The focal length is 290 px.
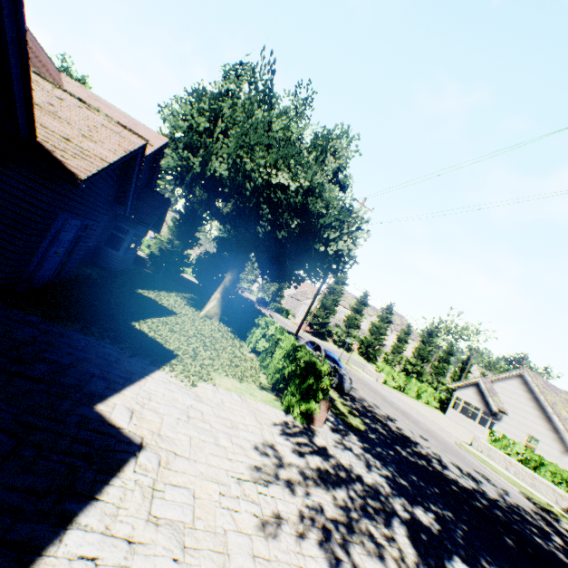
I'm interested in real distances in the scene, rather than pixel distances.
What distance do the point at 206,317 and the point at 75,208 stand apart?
31.1ft

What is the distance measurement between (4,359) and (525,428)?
1379 inches

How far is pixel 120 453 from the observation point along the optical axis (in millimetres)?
3968

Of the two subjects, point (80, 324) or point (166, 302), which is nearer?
point (80, 324)

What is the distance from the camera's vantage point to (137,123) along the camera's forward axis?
15257 mm

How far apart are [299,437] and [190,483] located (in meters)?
3.87

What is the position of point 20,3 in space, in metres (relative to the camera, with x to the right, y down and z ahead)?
(-4.17, -4.44, 4.56)

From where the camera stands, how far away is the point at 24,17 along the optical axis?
474cm

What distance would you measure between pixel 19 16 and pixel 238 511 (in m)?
8.34

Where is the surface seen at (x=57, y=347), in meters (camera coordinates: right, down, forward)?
(-4.50, 1.25, 5.75)

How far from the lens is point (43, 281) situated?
871 cm

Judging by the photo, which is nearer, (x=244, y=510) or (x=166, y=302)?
(x=244, y=510)

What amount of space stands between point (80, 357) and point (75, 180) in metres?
3.76

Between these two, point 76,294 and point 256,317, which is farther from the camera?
point 256,317

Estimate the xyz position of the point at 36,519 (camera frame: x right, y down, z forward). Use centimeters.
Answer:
(-231, 219, 271)

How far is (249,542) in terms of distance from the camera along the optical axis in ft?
11.9

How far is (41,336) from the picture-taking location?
5836mm

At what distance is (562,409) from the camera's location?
2536 centimetres

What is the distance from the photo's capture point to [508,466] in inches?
675

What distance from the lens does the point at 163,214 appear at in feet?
62.9

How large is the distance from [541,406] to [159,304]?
32059mm

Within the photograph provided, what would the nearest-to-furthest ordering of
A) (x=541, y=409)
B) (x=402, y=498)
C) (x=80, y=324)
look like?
(x=402, y=498) < (x=80, y=324) < (x=541, y=409)

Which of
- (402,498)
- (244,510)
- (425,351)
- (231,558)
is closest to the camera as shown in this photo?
(231,558)
